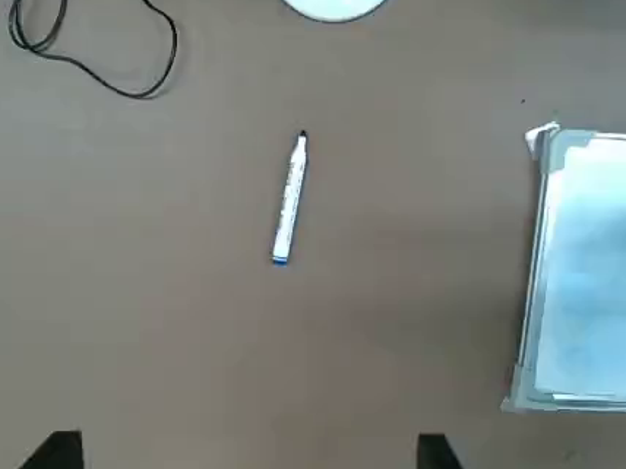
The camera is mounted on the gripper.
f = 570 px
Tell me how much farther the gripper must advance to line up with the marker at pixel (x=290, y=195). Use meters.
Around 0.428 m.

